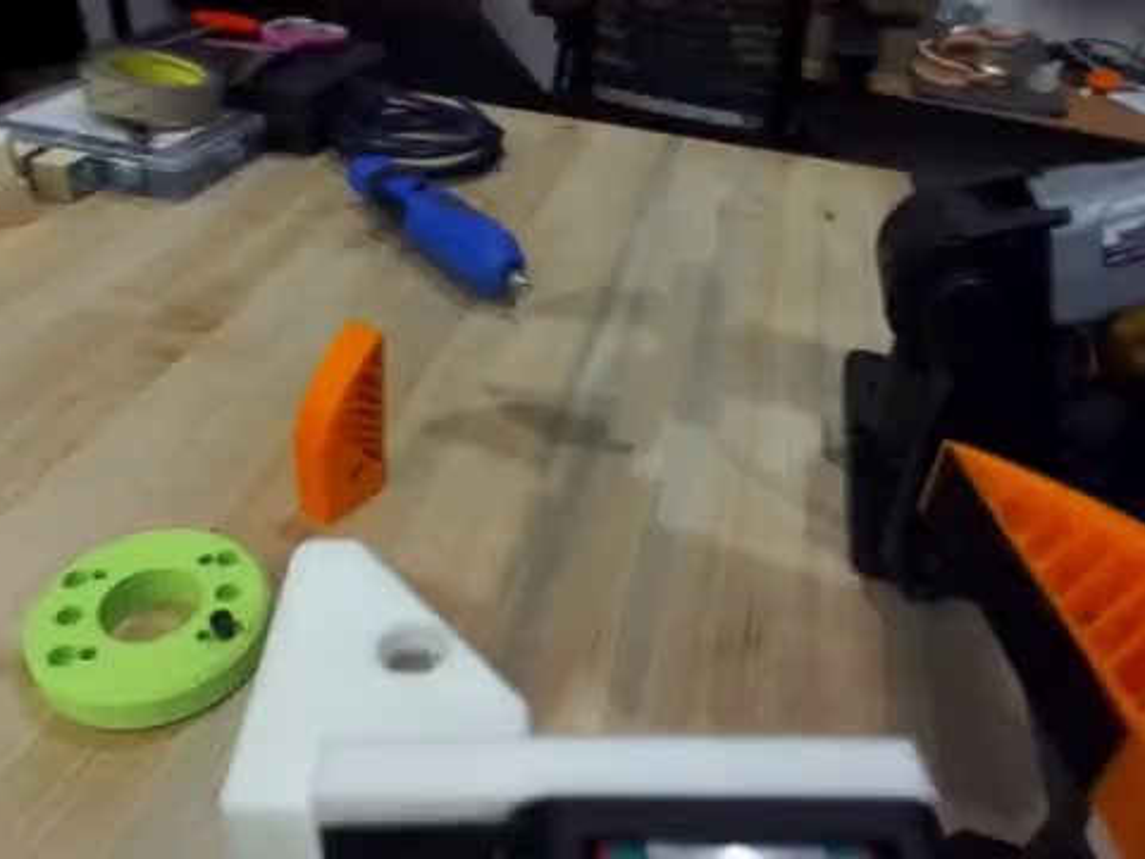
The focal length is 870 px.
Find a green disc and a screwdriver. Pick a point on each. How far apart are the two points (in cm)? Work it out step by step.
Green disc: pixel (144, 621), depth ≈ 35.2 cm
Screwdriver: pixel (452, 235), depth ≈ 58.3 cm
Gap in the image plane ≈ 23.5 cm
Depth gap = 58.3 − 35.2 = 23.1 cm
Distance = √(gap in the image plane² + depth gap²) = √(23.5² + 23.1²) = 33.0 cm
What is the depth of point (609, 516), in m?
0.426
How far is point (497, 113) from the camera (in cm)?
90.1
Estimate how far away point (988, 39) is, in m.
1.702
